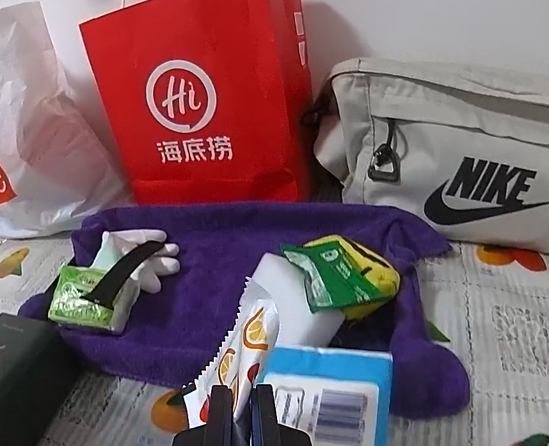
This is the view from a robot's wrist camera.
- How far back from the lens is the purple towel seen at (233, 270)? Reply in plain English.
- It's about 15.0 in away.
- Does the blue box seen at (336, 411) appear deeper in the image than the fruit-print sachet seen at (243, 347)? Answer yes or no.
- yes
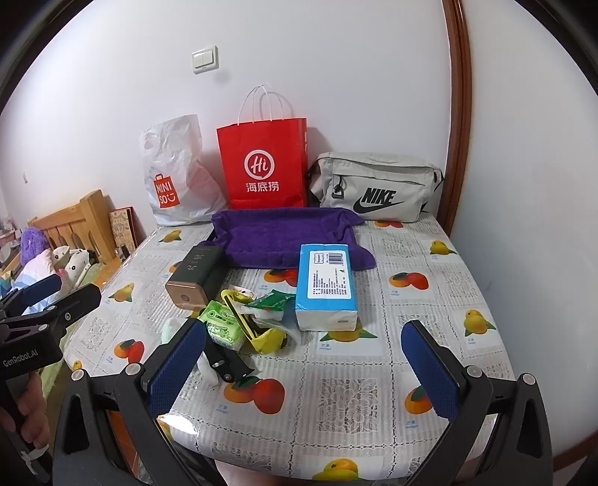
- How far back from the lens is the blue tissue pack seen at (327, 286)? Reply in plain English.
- It's about 13.7 in away.
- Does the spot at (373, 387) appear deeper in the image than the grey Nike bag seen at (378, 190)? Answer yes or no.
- no
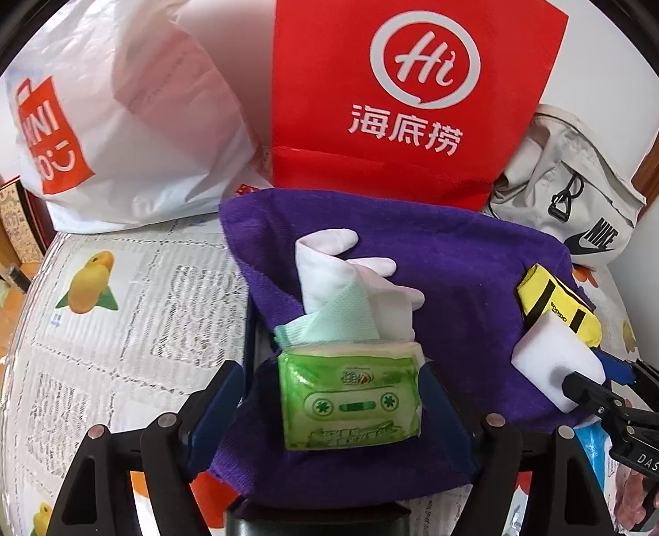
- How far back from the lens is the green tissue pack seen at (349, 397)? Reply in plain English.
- It's about 4.5 in away.
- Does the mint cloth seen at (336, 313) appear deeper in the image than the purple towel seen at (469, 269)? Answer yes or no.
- no
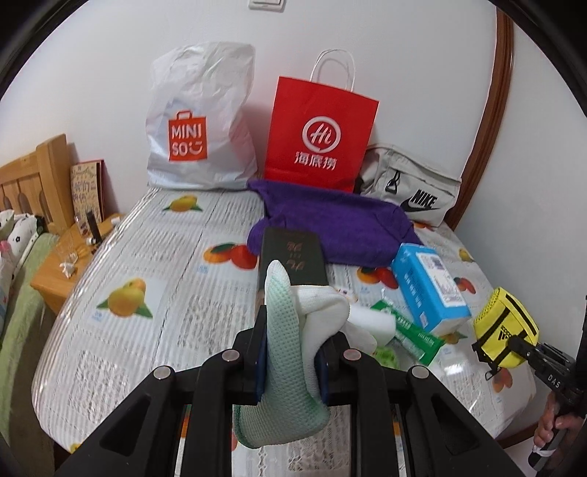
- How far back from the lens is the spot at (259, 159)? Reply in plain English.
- It's about 23.0 in away.
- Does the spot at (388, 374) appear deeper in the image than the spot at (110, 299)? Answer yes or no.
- no
